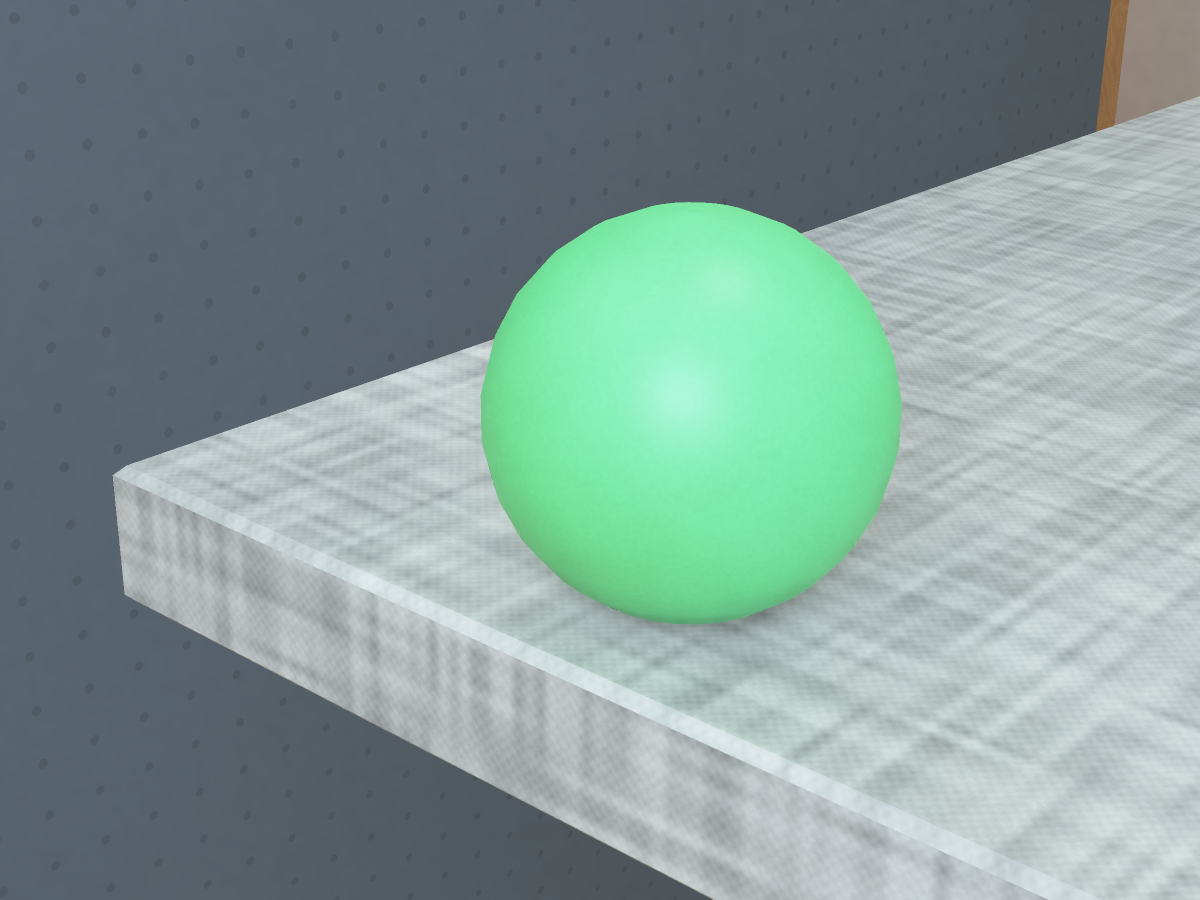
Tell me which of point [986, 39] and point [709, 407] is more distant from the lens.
Of the two, point [986, 39] and point [709, 407], the farther is point [986, 39].
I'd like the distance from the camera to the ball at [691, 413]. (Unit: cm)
The ball at [691, 413] appears at a camera distance of 25.9 cm.
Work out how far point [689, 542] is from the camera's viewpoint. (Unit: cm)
Looking through the camera, point [689, 542] is about 26.6 cm away.
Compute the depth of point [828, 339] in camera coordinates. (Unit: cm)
Point [828, 339] sits 26.7 cm from the camera.
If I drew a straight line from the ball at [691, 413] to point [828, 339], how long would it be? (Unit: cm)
Going straight from the ball at [691, 413] to point [828, 339] covers 2.4 cm.
